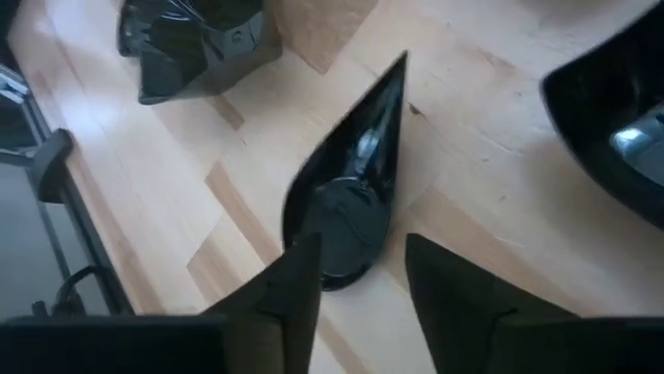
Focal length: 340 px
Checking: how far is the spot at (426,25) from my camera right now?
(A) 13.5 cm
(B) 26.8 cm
(A) 13.5 cm

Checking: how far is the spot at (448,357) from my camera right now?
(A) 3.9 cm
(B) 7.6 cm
(B) 7.6 cm

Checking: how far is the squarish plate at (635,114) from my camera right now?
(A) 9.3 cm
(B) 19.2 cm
(A) 9.3 cm

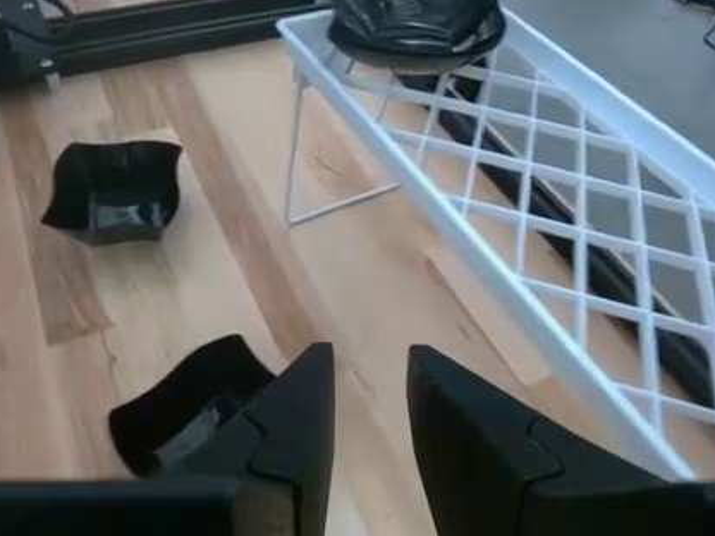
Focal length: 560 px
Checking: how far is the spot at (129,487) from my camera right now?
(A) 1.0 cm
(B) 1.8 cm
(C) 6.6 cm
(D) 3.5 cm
(D) 3.5 cm

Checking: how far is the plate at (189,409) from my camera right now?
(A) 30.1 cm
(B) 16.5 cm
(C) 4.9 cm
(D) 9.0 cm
(A) 30.1 cm

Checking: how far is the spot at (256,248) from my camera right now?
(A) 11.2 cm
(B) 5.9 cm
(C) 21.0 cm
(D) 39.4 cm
(D) 39.4 cm

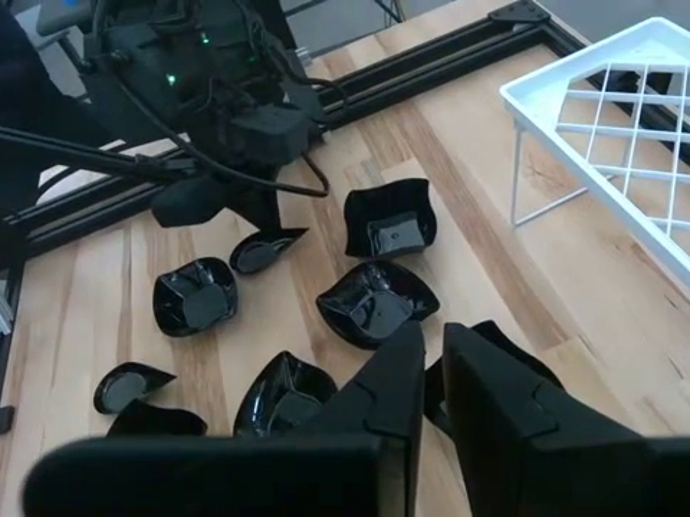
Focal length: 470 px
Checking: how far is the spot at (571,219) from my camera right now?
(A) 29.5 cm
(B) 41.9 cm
(B) 41.9 cm

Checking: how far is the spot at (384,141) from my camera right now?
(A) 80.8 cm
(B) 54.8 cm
(B) 54.8 cm

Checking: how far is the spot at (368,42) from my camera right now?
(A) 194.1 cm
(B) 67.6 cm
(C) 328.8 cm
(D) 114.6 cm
(B) 67.6 cm

